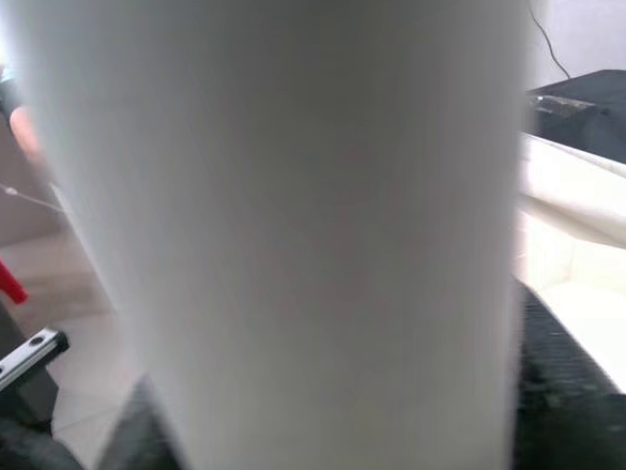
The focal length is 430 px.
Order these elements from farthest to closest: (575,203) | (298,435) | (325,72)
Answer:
1. (575,203)
2. (298,435)
3. (325,72)

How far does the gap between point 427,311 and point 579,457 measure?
0.033m

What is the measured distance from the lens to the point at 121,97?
0.043m

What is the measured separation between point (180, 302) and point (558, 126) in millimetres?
602

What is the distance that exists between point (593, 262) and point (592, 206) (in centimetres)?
3.9

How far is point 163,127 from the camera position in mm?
43

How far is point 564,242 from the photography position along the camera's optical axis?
283 mm

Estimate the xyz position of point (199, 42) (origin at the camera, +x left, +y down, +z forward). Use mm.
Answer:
(10, -18, 40)

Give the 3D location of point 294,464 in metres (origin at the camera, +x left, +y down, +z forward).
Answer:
(0.003, 0.034, 0.065)

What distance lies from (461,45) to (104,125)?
0.123ft

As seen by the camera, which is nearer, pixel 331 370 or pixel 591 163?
pixel 331 370

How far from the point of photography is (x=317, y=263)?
0.048 metres

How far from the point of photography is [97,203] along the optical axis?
5.2cm

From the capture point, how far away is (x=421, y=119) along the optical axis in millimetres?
44

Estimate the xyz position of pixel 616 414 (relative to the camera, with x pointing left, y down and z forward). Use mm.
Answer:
(-42, 25, 60)

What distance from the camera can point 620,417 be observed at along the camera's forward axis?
6.0cm

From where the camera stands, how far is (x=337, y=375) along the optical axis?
5.4 centimetres

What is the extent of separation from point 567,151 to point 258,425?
1.213 ft

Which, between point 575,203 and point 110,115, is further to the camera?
point 575,203

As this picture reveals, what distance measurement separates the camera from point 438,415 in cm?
5.9

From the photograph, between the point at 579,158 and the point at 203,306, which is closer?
the point at 203,306

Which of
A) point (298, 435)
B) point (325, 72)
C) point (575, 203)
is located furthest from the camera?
point (575, 203)

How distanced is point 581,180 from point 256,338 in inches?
12.33
